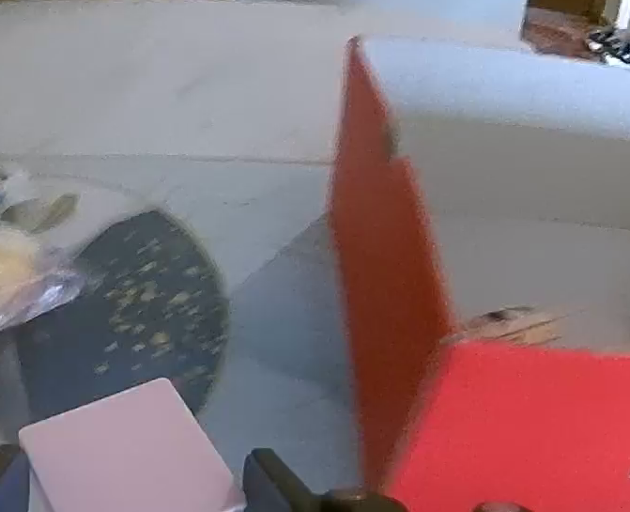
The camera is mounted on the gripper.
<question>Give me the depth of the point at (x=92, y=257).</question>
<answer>14.2 inches</answer>
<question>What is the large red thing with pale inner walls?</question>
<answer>An open box.</answer>
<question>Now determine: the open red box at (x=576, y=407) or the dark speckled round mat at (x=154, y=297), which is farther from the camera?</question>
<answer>the dark speckled round mat</answer>
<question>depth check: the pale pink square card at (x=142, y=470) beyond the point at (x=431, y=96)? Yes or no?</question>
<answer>no</answer>
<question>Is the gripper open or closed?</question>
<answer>The gripper looks open, with its dark fingers spread apart.</answer>
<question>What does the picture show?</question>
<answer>A close view of a pale surface with an open red box on the right, a pale pink square object at the lower left, and a dark speckled round shape with clear plastic beside it.</answer>
